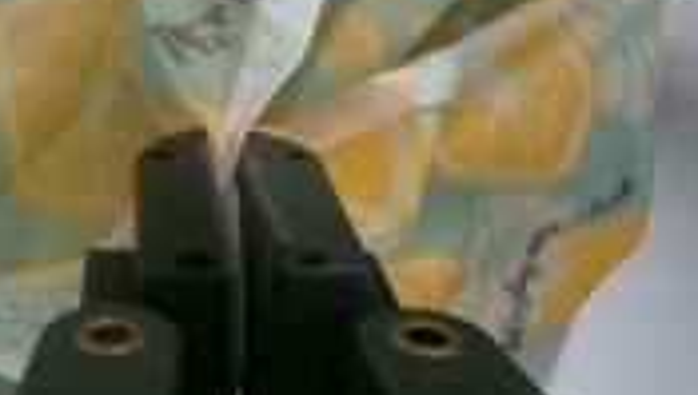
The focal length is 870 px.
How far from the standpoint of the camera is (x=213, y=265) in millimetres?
86

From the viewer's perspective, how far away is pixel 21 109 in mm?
172

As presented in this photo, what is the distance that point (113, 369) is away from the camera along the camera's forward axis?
2.71 inches

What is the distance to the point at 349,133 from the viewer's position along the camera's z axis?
178mm

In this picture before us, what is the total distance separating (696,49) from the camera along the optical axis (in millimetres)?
462

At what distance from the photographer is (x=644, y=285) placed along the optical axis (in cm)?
31.8

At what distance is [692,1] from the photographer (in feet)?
1.644

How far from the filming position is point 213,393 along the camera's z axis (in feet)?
0.279

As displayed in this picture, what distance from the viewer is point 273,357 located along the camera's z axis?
0.085 metres

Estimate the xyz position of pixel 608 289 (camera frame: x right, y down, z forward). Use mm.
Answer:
(82, 30, 307)

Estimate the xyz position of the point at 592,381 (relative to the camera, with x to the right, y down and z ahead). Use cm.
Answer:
(7.0, 5.5, 27.4)

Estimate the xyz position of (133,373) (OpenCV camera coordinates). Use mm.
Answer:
(-18, 14, 69)

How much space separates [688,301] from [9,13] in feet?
0.812

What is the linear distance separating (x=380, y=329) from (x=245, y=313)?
0.067ft

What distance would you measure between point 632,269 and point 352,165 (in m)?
0.174

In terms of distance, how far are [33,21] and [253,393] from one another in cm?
11.9
